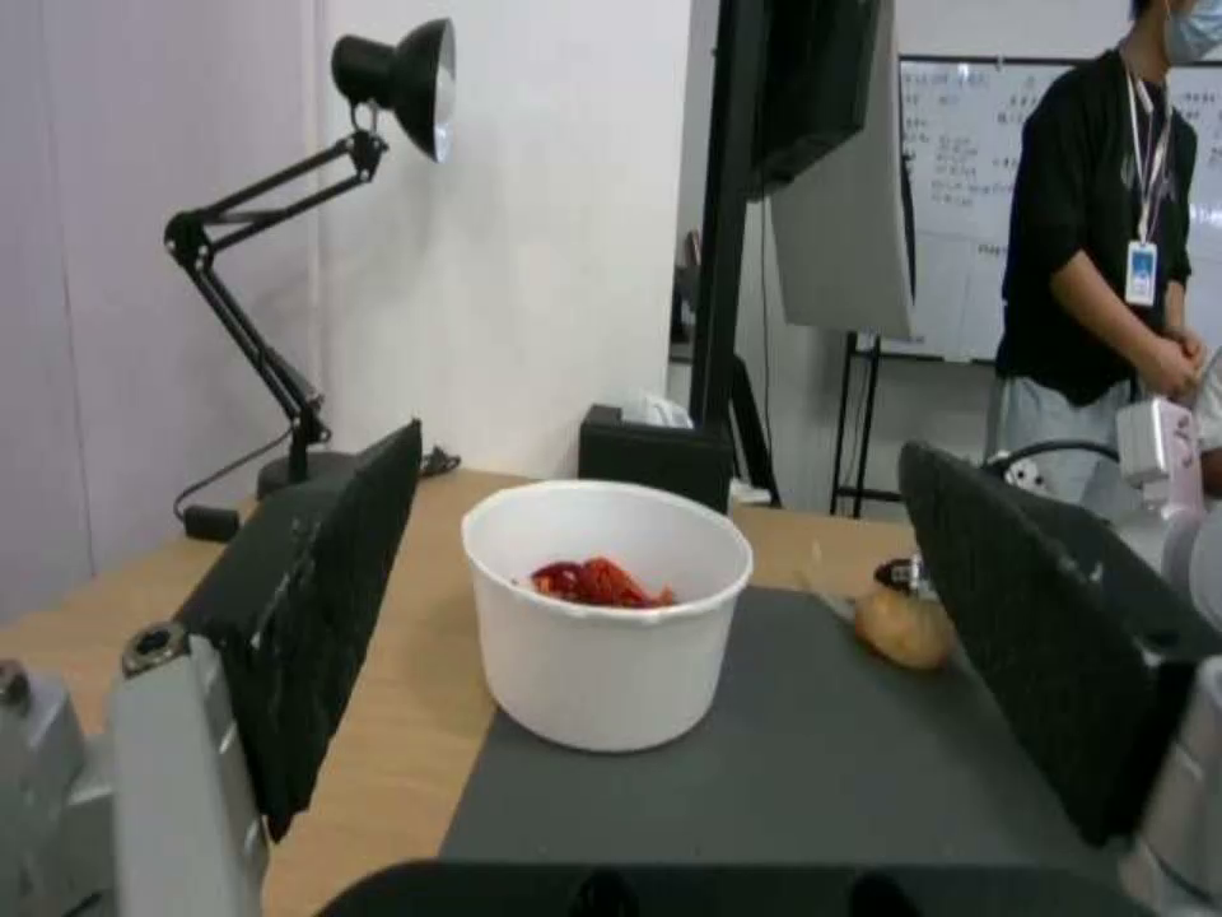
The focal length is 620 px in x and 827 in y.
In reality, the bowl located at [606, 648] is 18.2 cm wide.
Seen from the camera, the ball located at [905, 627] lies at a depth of 53.5 cm.
